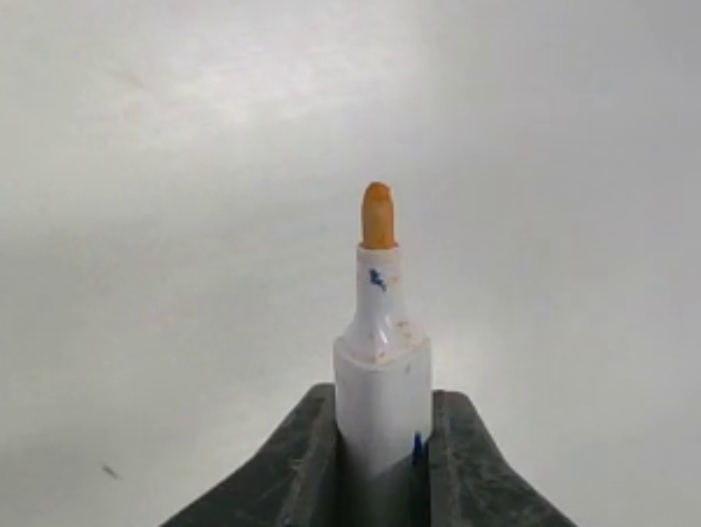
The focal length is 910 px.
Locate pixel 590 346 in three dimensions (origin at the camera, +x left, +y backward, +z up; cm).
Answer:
(-7.6, -28.2, -2.6)

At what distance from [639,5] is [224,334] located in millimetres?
168

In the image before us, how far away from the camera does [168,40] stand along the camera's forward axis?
9.06 inches

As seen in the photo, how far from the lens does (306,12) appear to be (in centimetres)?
24.4

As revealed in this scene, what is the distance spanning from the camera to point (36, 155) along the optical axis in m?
0.218

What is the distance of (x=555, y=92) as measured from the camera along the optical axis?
276 millimetres

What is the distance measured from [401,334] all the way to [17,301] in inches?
5.11

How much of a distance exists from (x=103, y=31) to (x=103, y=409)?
9.0cm

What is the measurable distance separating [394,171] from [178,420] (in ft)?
0.290

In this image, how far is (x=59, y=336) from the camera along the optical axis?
8.68 inches

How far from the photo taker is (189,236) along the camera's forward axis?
0.763 feet

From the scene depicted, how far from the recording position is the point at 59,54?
8.66 inches

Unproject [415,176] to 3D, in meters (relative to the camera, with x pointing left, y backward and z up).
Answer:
(-0.019, -0.257, 0.024)

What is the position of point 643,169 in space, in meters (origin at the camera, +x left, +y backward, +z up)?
(-0.095, -0.290, 0.030)

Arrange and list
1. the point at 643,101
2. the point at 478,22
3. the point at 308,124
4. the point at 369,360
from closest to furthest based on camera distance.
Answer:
1. the point at 369,360
2. the point at 308,124
3. the point at 478,22
4. the point at 643,101

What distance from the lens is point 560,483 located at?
0.912 feet

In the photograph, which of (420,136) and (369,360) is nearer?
(369,360)

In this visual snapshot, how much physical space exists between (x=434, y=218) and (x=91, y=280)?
9.4cm

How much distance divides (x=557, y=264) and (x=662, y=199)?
47mm

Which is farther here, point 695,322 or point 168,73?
point 695,322

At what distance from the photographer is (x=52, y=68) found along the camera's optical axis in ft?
0.720

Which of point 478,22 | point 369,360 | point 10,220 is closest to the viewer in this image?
point 369,360

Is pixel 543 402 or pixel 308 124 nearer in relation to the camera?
pixel 308 124
